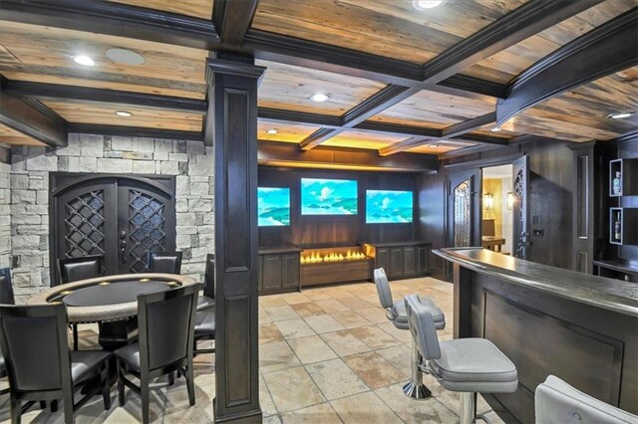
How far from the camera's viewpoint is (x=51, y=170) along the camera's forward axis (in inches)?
168

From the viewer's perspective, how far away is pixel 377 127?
13.7 ft

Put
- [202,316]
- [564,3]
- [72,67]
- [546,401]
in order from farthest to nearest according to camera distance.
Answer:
1. [202,316]
2. [72,67]
3. [564,3]
4. [546,401]

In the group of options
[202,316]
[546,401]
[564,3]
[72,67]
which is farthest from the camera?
[202,316]

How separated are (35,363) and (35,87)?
2358 millimetres

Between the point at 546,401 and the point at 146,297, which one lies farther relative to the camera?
the point at 146,297

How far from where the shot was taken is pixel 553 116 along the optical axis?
2926 millimetres

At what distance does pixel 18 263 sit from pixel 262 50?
4.53 metres

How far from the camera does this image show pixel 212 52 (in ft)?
6.91

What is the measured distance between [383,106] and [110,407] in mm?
3559

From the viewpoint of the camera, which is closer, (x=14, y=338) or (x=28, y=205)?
(x=14, y=338)

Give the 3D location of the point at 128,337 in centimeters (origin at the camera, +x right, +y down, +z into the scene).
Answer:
(-176, 116, 291)

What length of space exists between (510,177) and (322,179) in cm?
617

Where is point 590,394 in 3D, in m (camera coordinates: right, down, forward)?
(1.49, 1.00, 1.73)

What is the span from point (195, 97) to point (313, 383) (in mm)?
3029

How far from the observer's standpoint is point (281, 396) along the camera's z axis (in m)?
2.67

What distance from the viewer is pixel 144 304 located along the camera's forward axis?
228 centimetres

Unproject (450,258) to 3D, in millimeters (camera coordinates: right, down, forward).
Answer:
(1134, 401, 2732)

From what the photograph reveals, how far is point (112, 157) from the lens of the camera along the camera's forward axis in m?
4.48

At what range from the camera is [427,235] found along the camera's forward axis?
729 centimetres

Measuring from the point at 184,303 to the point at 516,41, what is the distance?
2909 mm

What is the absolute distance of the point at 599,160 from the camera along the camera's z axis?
401cm

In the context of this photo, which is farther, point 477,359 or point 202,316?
point 202,316
